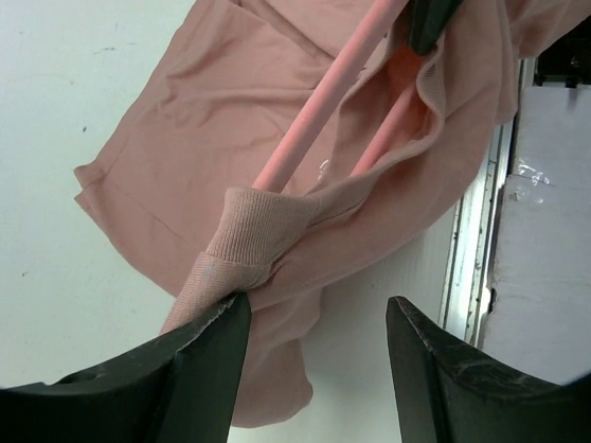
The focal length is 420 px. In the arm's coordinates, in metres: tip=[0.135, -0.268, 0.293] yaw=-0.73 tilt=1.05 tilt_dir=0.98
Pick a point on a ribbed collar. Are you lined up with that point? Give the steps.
Ribbed collar: pixel (249, 228)
Spot straight below the gripper: (393, 315)
Offset right in the picture ≈ -0.016 m
Offset up in the picture ≈ 0.024 m
Picture right, in the arm's axes = (cos(yaw), sin(yaw)) = (cos(-0.73), sin(-0.73)) = (0.745, -0.667)
Picture up, in the arm's axes = (-sin(yaw), cos(yaw)) = (0.667, 0.745)
Move = offset right * picture right + offset up * picture up = -0.016 * (0.745, -0.667) + 0.024 * (0.667, 0.745) = (0.004, 0.029) m
Goal = tip + move = (0.135, -0.268) + (0.004, 0.029) = (0.139, -0.239) m
Length of the move = sqrt(0.004^2 + 0.029^2) = 0.029 m
Lined up (within 0.02 m)? 0.029 >= 0.02, so no
